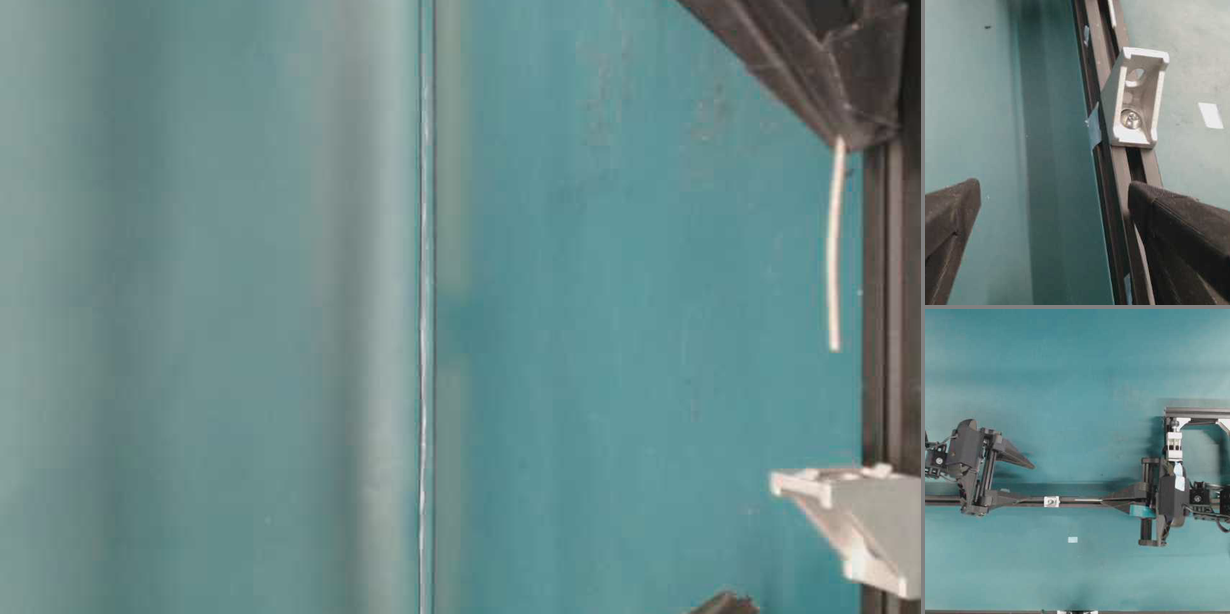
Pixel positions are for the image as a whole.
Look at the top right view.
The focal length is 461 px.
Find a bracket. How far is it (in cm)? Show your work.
Location: (1135, 98)
Edge pixels: (1124, 146), (1139, 48)
Apparent size = sqrt((1139 - 1124)^2 + (146 - 48)^2) = 99 px
True size ≈ 3.8 cm
Distance = focal length * true size / apparent size = 461 * 3.8 / 99 = 17.7 cm
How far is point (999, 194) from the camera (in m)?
0.203
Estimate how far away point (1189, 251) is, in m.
0.110
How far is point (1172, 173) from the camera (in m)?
0.229
